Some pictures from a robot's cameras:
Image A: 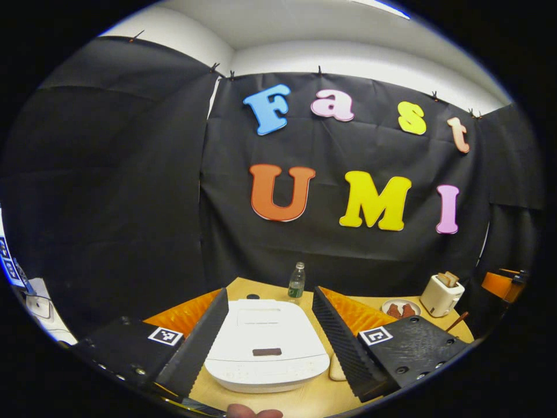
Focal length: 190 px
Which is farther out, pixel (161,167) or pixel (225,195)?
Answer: pixel (225,195)
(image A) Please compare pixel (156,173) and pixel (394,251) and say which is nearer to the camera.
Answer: pixel (156,173)
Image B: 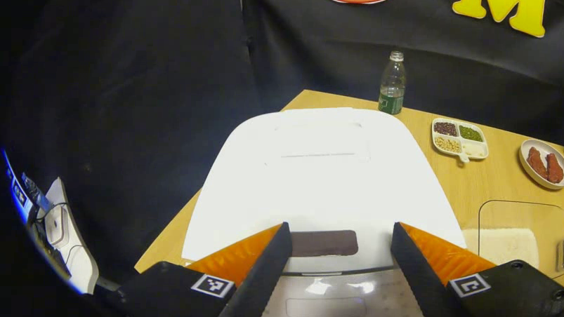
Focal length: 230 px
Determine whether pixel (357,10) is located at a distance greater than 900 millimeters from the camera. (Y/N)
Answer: N
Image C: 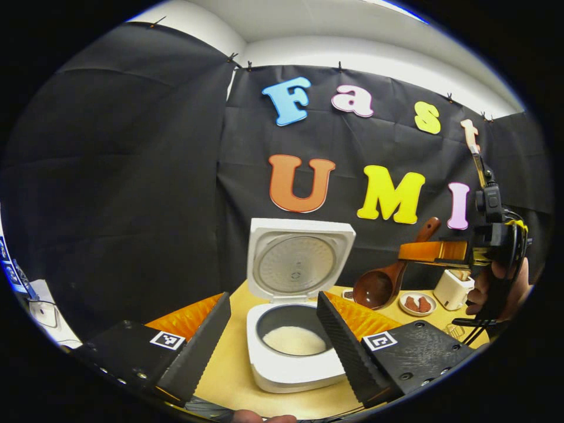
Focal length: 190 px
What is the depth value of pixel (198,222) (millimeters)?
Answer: 794
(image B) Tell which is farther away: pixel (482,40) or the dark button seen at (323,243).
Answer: pixel (482,40)
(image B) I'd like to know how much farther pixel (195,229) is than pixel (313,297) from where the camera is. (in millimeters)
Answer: 57
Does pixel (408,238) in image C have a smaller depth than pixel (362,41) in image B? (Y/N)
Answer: N
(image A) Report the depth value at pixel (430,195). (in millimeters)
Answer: 701
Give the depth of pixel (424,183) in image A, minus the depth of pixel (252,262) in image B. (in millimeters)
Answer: 584
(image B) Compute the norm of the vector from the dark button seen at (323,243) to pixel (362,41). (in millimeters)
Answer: 647
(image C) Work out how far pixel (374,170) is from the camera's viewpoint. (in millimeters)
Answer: 785
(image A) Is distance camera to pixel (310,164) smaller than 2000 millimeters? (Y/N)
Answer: Y
